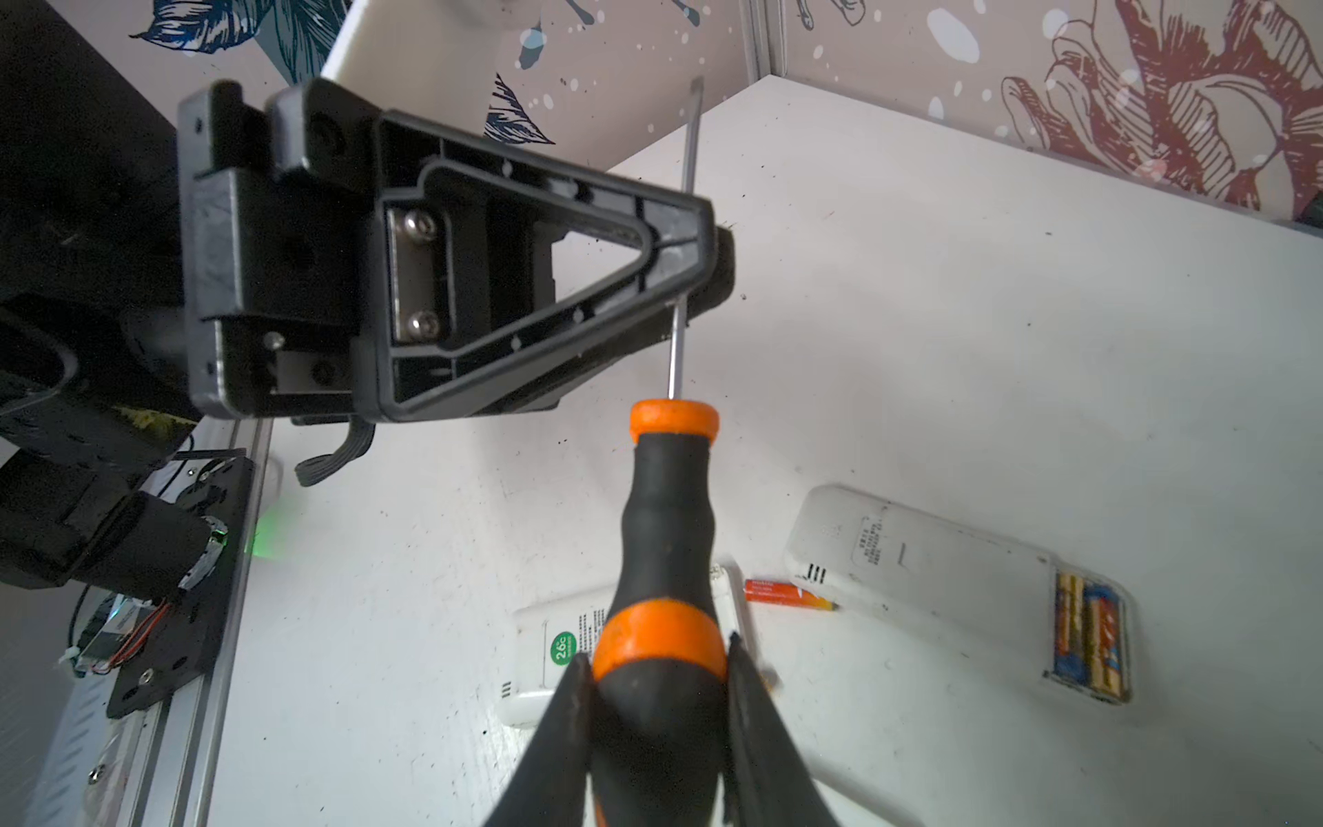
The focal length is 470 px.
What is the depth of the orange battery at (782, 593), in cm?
22.9
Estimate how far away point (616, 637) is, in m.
0.08
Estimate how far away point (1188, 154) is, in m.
0.33
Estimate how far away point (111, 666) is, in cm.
32.8
